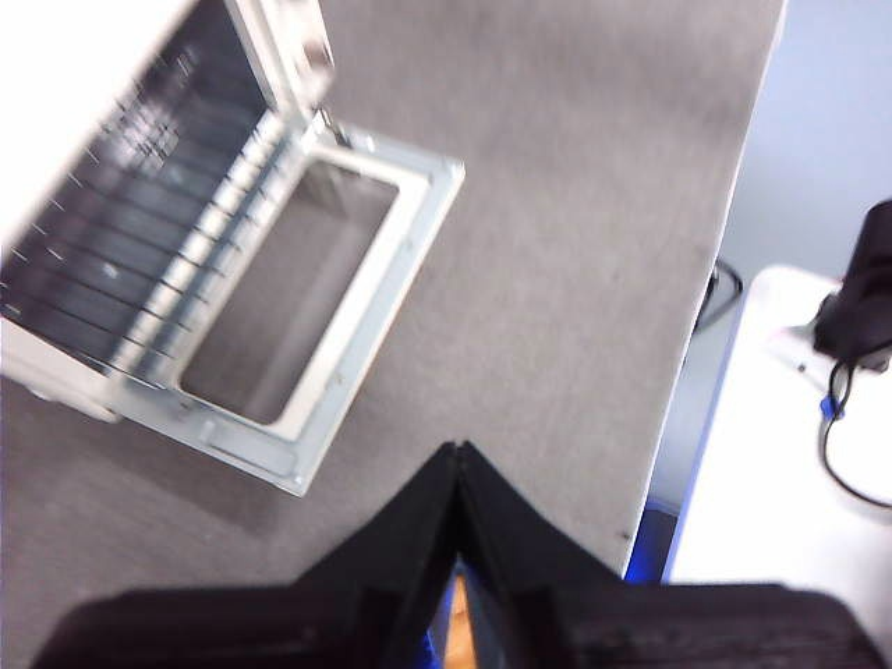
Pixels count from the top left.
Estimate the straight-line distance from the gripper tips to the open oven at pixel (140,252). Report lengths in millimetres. 408 millimetres.
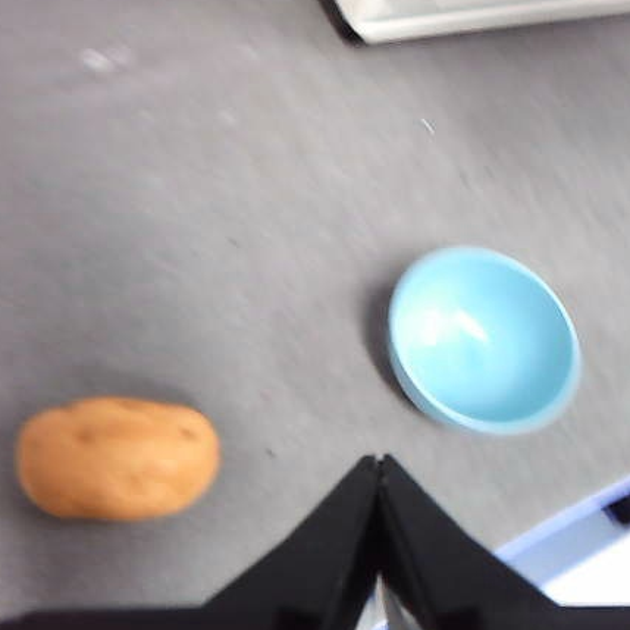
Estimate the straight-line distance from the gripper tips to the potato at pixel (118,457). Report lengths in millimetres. 225 millimetres.
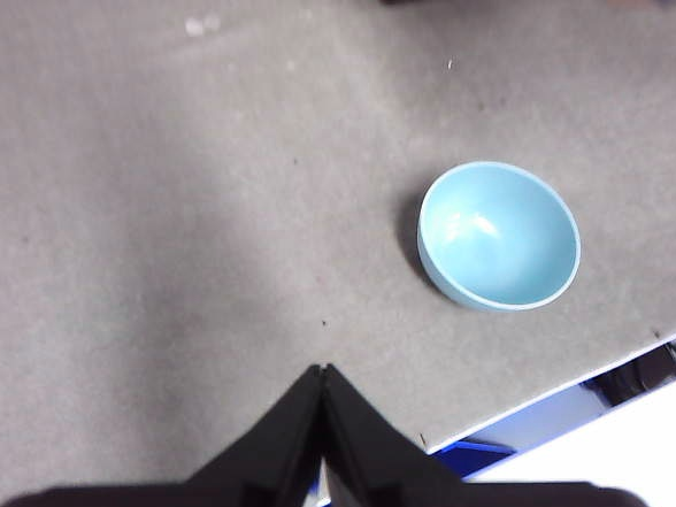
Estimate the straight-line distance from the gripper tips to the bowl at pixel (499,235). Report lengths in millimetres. 345 millimetres.
